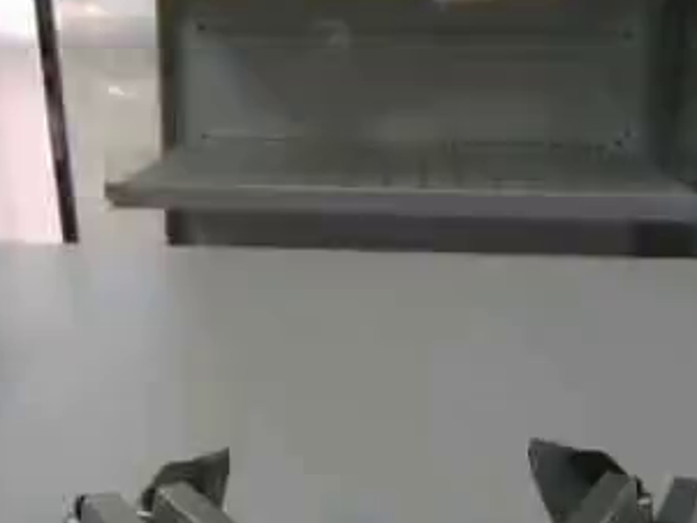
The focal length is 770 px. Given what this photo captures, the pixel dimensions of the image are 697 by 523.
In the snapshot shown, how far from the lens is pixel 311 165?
1293 mm

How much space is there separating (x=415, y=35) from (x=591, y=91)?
33.9 centimetres

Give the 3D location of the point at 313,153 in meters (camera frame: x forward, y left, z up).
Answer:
(1.372, 0.061, 0.188)

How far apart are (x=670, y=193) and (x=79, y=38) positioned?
1.273m

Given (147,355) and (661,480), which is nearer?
(661,480)

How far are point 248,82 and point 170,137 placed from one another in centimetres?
19.0

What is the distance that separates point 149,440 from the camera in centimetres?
33.1

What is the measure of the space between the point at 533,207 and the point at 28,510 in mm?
926

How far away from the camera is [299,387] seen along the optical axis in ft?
1.250

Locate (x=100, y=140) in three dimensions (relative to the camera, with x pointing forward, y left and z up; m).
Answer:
(1.773, 0.563, 0.274)

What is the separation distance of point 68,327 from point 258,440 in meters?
0.186

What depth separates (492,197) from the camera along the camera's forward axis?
3.639ft

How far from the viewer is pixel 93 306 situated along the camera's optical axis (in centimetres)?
49.6

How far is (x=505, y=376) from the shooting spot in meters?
0.392

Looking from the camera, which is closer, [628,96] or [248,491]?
[248,491]

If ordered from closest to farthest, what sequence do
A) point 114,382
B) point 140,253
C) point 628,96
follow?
point 114,382 < point 140,253 < point 628,96

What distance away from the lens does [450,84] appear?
1441mm

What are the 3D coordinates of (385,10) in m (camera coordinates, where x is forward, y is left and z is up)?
(1.421, -0.068, 0.455)

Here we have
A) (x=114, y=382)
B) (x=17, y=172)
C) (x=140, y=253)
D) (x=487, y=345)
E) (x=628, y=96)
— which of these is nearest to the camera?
(x=114, y=382)

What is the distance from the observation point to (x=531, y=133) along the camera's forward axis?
1450mm

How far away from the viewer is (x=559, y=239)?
57.71 inches

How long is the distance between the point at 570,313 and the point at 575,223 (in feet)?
3.307

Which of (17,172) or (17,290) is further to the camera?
(17,172)
